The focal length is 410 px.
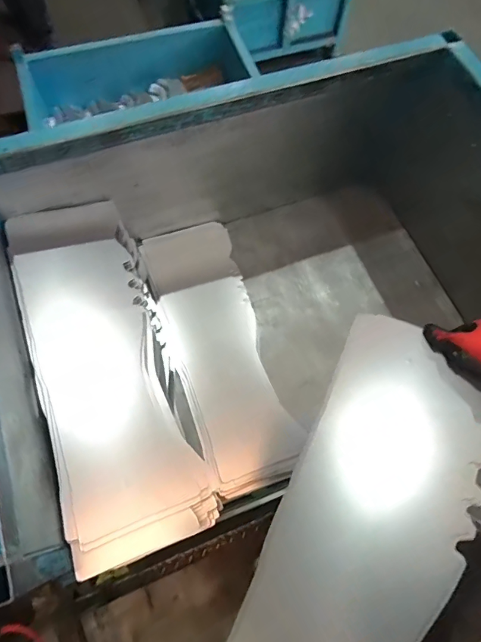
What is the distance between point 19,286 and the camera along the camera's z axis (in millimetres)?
741

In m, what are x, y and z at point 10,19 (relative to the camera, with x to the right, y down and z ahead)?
(-1.028, -1.347, 1.852)

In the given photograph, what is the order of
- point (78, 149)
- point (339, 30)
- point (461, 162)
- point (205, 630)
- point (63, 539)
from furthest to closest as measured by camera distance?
point (339, 30) > point (205, 630) > point (461, 162) > point (78, 149) > point (63, 539)

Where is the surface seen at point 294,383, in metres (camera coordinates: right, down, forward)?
(0.116, 0.136, 0.896)

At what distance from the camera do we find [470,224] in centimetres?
89.4

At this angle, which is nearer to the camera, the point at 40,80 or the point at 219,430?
the point at 219,430

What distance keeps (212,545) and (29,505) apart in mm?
771

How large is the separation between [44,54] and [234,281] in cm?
131.5

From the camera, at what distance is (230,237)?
1.020 metres

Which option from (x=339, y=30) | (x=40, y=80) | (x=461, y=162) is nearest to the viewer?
(x=461, y=162)

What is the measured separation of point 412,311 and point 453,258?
0.164m

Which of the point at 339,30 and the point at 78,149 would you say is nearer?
the point at 78,149

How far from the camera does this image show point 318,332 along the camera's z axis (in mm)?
960

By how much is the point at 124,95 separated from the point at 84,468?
5.424ft

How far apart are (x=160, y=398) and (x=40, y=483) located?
22.1 cm

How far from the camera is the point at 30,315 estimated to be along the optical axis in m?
0.724

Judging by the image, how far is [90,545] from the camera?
0.608 m

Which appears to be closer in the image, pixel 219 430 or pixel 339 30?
pixel 219 430

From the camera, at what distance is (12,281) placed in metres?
0.751

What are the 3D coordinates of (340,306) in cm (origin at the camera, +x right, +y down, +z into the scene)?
(24.1, -3.5, 99.6)

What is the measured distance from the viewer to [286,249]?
3.389 ft

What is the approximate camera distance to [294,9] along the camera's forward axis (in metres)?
1.871

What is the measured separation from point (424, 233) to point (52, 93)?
1545 mm
